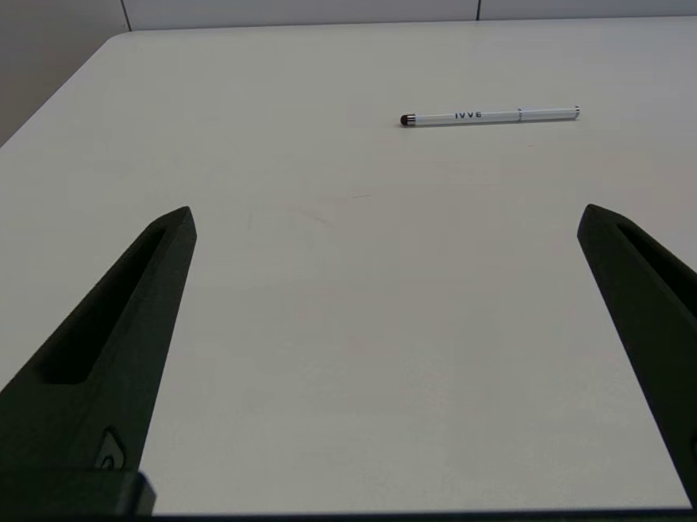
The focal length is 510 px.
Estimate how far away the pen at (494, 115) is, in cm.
40.7
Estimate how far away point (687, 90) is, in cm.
44.0
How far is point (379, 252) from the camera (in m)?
0.29
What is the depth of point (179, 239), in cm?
10.9
